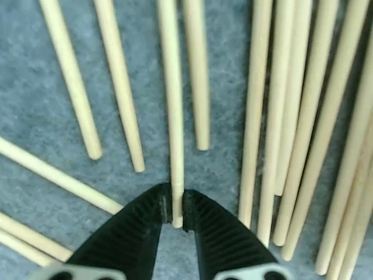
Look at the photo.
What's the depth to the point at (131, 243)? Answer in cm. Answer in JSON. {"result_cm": 8.8}
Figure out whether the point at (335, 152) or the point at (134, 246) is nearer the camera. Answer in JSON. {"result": "point at (134, 246)"}
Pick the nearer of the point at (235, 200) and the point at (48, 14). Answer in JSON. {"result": "point at (48, 14)"}
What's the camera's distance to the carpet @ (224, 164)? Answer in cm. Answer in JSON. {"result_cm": 11.1}
